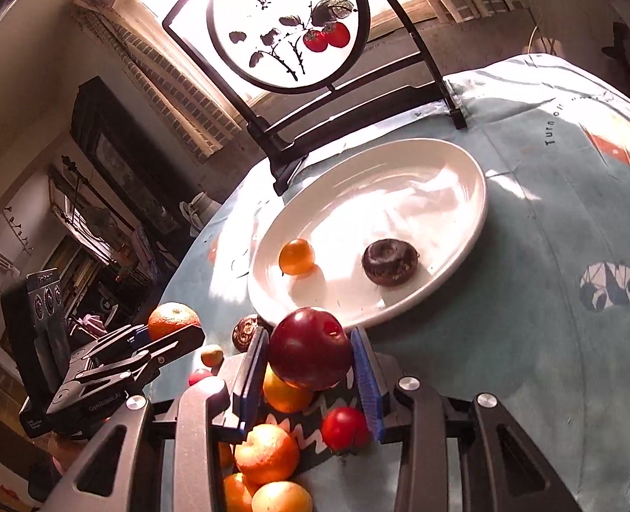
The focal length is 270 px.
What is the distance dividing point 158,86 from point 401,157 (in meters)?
1.253

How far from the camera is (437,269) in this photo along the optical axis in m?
0.181

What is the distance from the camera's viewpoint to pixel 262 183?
60.9cm

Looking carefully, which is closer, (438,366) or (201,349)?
(438,366)

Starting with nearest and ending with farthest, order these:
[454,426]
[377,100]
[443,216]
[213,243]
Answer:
[454,426]
[443,216]
[377,100]
[213,243]

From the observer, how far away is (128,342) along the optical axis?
0.180 meters

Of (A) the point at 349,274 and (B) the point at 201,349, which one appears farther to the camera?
(B) the point at 201,349

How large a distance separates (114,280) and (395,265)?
4.176 meters

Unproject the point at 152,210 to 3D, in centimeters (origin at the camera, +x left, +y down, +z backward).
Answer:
(113.9, -33.0, -160.0)

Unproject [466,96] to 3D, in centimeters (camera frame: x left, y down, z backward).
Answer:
(-26.6, -28.3, -35.2)

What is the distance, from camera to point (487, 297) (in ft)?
0.491

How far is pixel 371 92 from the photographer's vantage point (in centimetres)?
87.1

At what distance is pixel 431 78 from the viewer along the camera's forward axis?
748 millimetres

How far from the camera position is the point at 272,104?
1.041 meters

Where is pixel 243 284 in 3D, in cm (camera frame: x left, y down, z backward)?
(9.7, 3.9, -35.3)

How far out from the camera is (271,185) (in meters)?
0.557

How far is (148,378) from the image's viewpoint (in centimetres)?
13.0

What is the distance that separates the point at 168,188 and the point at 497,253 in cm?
176.3

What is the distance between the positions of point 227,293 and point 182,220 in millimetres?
1462

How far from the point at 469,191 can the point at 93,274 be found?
15.502ft

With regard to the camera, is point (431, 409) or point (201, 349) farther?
point (201, 349)

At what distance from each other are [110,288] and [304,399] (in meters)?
4.262

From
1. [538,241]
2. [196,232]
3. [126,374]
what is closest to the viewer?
[126,374]
